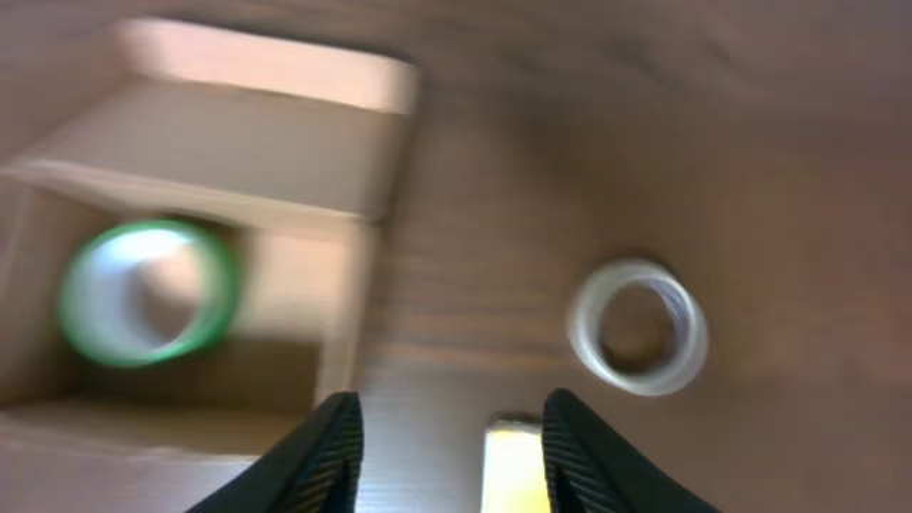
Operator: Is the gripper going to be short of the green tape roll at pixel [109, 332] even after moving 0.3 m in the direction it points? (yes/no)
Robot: No.
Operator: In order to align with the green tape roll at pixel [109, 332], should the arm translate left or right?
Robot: left
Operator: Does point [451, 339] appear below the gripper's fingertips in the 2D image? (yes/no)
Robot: No.
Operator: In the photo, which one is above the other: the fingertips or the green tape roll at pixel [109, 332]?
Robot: The green tape roll at pixel [109, 332].
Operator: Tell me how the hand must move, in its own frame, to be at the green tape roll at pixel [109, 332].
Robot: Left by 0.221 m, down by 0.096 m, forward by 0.172 m.
